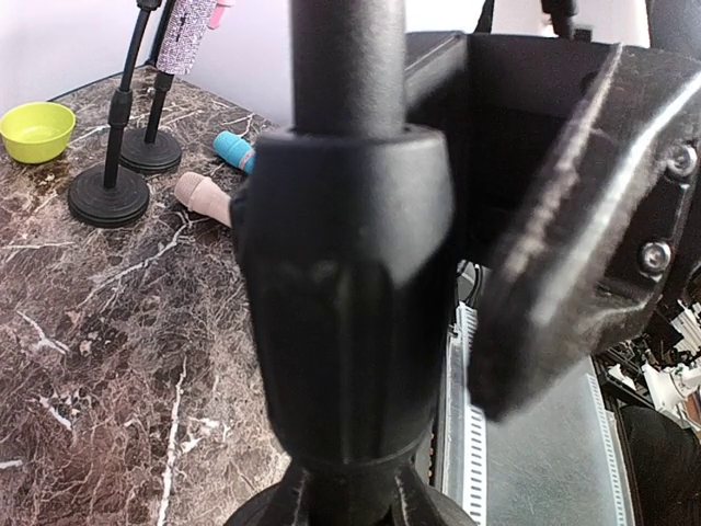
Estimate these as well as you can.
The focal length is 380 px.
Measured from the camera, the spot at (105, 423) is 25 cm away.
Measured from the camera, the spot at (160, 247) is 40 cm away.
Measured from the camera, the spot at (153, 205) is 44 cm away.
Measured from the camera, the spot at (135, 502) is 22 cm away.
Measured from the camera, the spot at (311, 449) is 5 cm away.
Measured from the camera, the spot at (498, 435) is 44 cm away.
